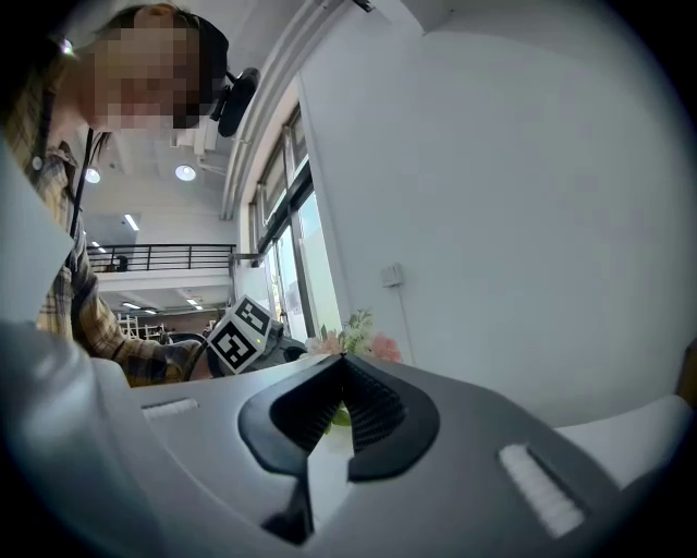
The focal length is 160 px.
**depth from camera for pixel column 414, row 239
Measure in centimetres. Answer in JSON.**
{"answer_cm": 60.2}

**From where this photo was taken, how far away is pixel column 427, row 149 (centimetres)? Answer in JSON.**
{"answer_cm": 51.3}

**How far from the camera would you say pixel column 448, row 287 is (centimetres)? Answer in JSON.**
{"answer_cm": 51.5}

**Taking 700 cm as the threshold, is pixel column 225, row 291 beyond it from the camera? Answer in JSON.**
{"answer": false}

